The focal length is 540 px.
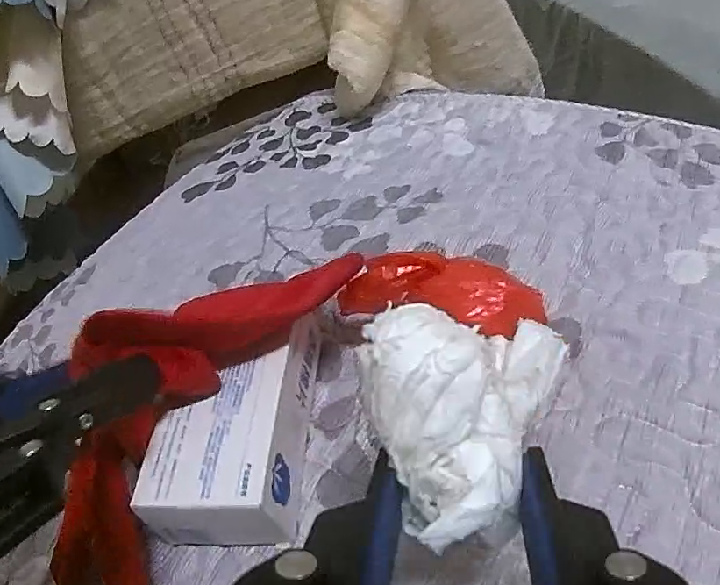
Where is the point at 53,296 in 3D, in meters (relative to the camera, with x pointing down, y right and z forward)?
(-0.002, -0.246, 0.377)

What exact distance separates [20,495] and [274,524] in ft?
0.289

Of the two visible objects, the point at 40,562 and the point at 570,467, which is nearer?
the point at 570,467

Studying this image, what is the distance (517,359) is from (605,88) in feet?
2.763

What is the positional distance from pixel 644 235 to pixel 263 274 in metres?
0.205

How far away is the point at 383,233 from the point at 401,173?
2.59 inches

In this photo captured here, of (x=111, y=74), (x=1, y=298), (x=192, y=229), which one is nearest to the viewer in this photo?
(x=192, y=229)

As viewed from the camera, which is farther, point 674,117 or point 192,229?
point 674,117

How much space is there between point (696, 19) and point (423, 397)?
0.794m

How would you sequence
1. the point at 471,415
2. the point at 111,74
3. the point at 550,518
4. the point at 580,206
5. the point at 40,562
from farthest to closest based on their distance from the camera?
the point at 111,74 > the point at 580,206 > the point at 40,562 > the point at 471,415 > the point at 550,518

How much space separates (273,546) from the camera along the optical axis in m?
0.178

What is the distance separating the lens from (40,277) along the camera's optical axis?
1.867 ft

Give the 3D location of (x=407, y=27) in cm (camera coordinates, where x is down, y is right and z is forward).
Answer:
(-26.7, 3.7, 49.4)

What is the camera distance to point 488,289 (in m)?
0.191

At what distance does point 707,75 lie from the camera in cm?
50.6

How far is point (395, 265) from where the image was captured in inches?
8.58

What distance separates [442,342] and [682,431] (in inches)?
4.40

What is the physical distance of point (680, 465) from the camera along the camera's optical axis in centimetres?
15.0

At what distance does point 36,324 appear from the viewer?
354 millimetres

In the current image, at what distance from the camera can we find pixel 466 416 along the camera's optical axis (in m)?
0.106

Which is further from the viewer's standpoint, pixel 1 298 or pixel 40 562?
pixel 1 298

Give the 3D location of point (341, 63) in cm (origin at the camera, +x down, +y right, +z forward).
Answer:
(-17.8, -2.0, 39.5)

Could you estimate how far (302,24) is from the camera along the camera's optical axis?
48.8cm
